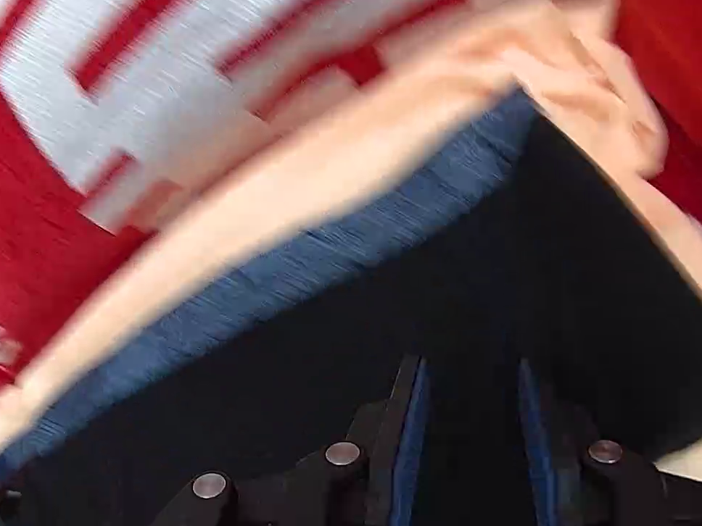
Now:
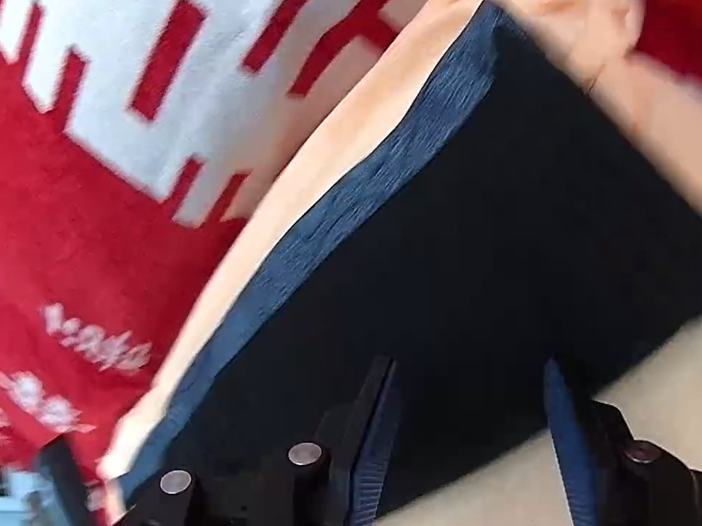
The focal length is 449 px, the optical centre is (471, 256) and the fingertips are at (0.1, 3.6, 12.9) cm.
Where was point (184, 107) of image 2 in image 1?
[134, 90]
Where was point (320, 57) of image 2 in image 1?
[300, 79]
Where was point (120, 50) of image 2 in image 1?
out of view
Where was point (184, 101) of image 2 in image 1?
[137, 83]
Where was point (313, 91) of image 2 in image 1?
[277, 115]
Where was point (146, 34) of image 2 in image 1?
out of view
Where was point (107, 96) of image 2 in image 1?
[53, 49]
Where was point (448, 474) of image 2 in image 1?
out of view
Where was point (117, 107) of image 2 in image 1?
[59, 66]
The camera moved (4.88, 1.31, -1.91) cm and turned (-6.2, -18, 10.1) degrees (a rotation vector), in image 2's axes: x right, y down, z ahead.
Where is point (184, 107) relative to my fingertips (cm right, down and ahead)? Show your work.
In image 1: (134, 90)
Lens distortion: too large to triangulate
Depth ~ 20.8 cm
Right of the camera ~ -16.4 cm
Down from the camera ~ -8.5 cm
Offset = (right, down, depth) - fingertips = (-16.4, -8.5, 20.8) - (0.1, 3.6, 12.9) = (-16.5, -12.1, 7.9) cm
Between the fingers? no
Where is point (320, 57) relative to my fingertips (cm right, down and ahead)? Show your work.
In image 1: (300, 79)
Lens distortion: noticeable, but triangulation still works here
With the camera's turn undone = (300, 79) rotated by (6.2, 18, -10.1) degrees = (413, 57)
Parallax in x = 413 - 320 = 93 px
Pixels from centre = 413 - 471 = -58 px
Depth = (focal length * move right - pixels from centre * move ahead) / parallax = (449 * 4.88 - (-58) * (-1.91)) / 93 = (2191.12 - 110.78) / 93 = 2080.34 / 93 = 22.4 cm
Right of the camera ~ -8.5 cm
Down from the camera ~ -11.2 cm
Offset = (right, down, depth) - fingertips = (-8.5, -11.2, 22.4) - (0.1, 3.6, 12.9) = (-8.6, -14.8, 9.5) cm
Between the fingers? no
